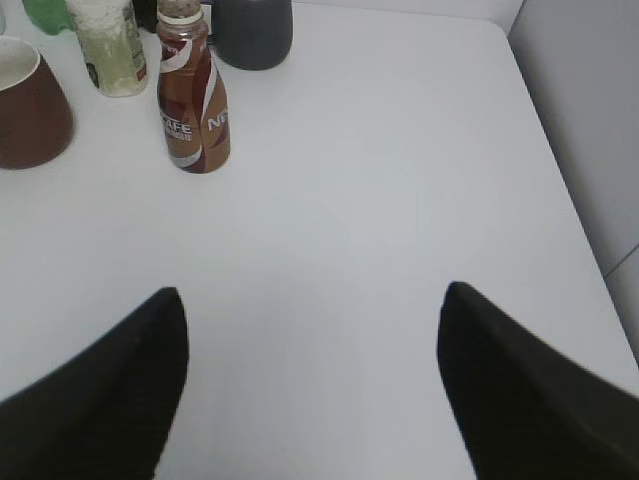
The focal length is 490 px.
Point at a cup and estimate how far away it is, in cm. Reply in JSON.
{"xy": [36, 119], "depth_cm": 40.0}
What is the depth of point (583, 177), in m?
0.486
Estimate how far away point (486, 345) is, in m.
0.094
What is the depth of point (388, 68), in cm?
56.3
